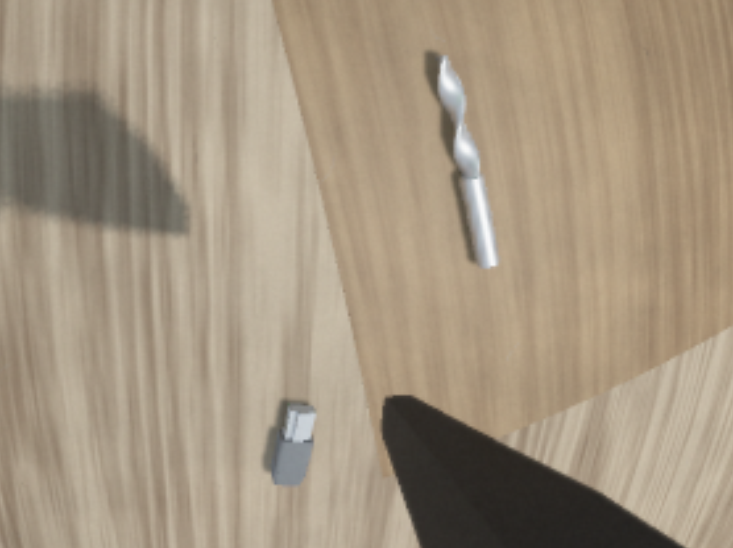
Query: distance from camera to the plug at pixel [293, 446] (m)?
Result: 0.270 m.
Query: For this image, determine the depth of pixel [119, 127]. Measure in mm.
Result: 220 mm.
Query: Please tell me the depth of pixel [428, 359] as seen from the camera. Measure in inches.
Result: 11.3 in.
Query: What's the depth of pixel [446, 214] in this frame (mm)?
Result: 268 mm.
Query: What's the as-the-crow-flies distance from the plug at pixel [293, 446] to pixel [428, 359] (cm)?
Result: 7.4 cm.
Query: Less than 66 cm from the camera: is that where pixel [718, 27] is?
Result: Yes.
